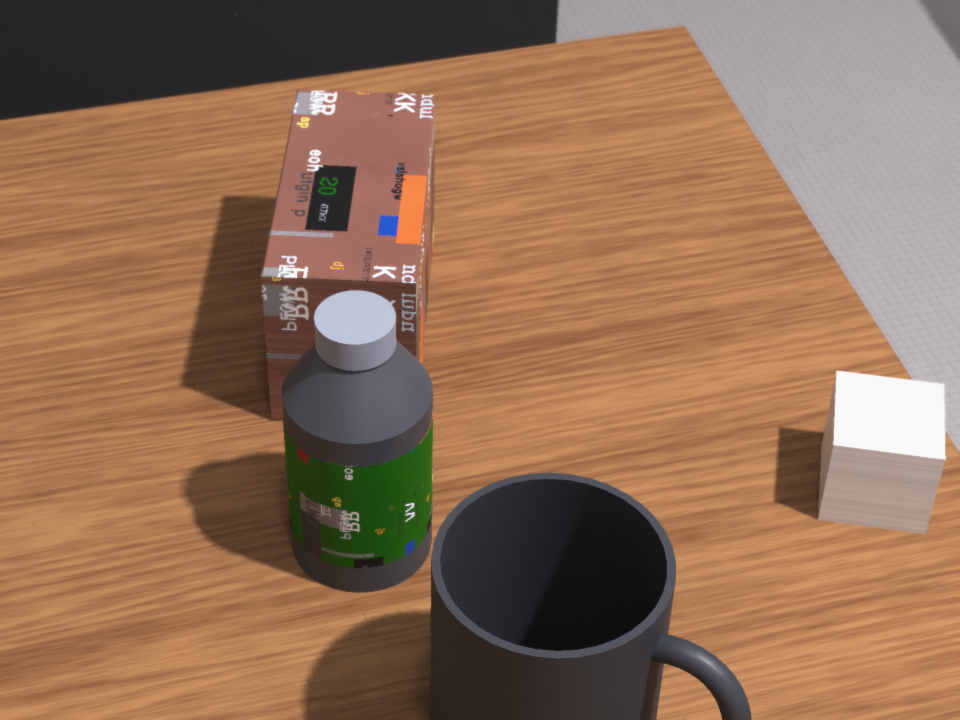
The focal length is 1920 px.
checking depth order, the surface at column 680, row 662 or the box at column 349, row 218 nearer the camera? -> the surface at column 680, row 662
Distance of the bottle at column 358, row 449 from the lens in m? -> 0.71 m
Compute the depth of the block at column 882, row 452 in camera coordinates. Report lengths in m. -> 0.77 m
Let me know the depth of the surface at column 714, row 123. Report lengths in m. -> 1.00 m
what is distance of the surface at column 297, row 319 to the camera
Report lengths in m. -> 0.79 m
How far is the surface at column 644, row 274 from where the picture was taken in m? -> 0.91 m
